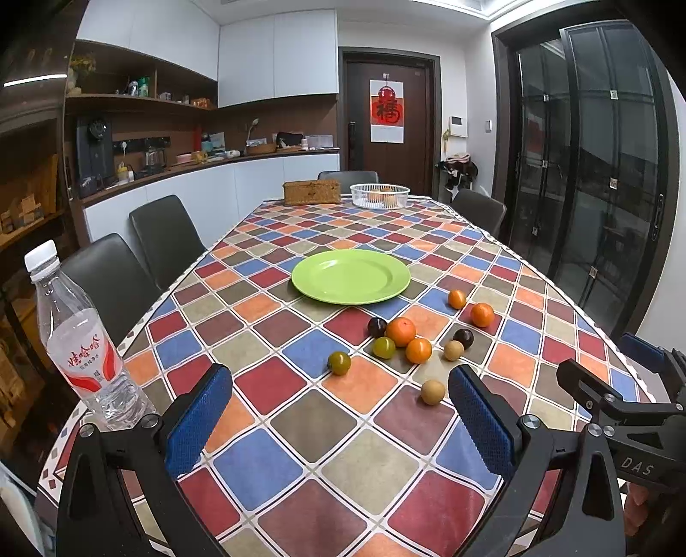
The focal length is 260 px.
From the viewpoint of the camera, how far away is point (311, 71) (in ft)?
5.084

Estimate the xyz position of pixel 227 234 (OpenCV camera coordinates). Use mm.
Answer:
(-373, -190, 810)

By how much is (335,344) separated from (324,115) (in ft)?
7.617

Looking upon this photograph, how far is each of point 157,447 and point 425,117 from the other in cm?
289.8

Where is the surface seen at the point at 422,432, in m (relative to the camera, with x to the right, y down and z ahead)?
(0.082, 0.142, 0.229)

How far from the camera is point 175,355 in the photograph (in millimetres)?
322

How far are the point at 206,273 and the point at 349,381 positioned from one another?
1.429 feet

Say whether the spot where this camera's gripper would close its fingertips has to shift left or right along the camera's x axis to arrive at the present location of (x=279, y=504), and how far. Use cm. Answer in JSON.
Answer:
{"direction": "left", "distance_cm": 5.1}

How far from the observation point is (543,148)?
3.973 ft

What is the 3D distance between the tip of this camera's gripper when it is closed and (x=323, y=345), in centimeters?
22.2

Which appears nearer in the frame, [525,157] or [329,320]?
[329,320]

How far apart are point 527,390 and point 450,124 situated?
2.592 meters

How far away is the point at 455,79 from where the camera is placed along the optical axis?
1757mm

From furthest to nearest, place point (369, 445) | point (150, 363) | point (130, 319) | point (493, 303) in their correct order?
point (130, 319), point (493, 303), point (150, 363), point (369, 445)

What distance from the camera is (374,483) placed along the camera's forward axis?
0.610ft

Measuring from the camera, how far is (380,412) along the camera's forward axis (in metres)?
0.255

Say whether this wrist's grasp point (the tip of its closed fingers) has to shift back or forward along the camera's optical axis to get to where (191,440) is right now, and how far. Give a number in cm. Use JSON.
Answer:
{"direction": "back", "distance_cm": 6.3}

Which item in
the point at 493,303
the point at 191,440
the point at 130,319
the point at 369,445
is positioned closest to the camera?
the point at 191,440

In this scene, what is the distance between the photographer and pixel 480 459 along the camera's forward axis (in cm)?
19.1

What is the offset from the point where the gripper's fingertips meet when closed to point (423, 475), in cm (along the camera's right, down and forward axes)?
(7.6, 13.2, 5.7)

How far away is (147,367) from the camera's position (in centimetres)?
29.6

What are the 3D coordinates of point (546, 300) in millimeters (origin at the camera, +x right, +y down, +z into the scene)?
(429, 20, 427)

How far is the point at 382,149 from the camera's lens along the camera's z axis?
2320 mm

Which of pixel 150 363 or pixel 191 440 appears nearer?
pixel 191 440

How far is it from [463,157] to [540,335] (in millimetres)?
2255

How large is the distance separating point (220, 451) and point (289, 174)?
7.040 ft

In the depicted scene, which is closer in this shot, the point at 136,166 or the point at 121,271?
the point at 121,271
